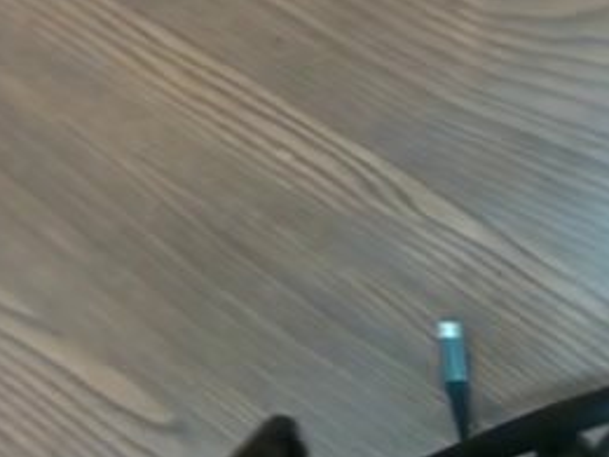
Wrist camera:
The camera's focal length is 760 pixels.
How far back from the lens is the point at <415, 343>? 36.2 centimetres
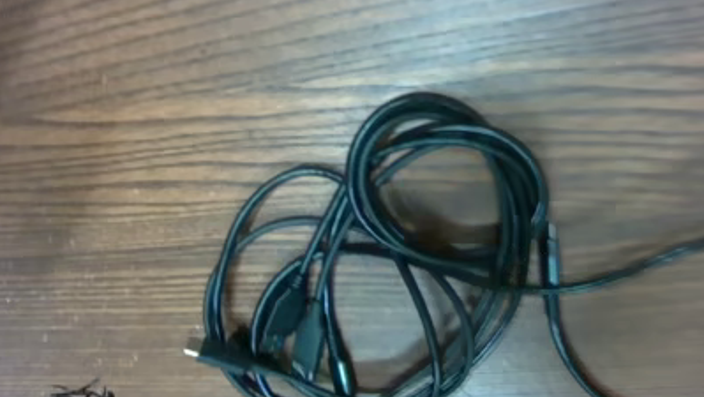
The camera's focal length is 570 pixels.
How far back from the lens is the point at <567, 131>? 24.6 centimetres
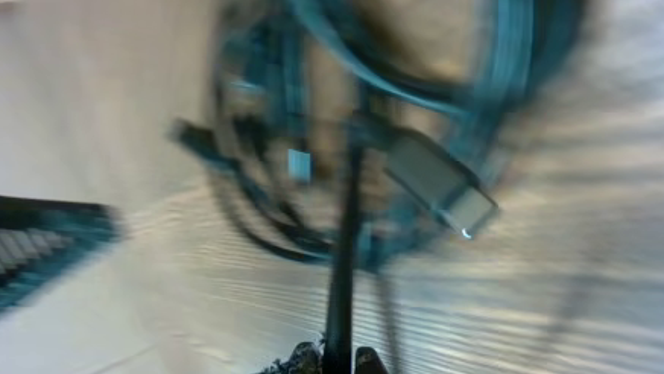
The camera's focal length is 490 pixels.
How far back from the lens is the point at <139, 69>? 38.6 centimetres
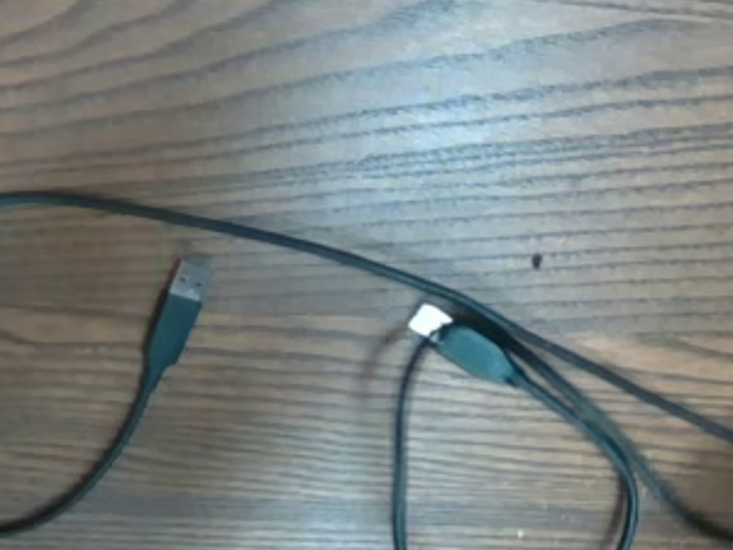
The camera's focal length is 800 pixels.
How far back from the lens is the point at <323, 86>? 29.1 centimetres
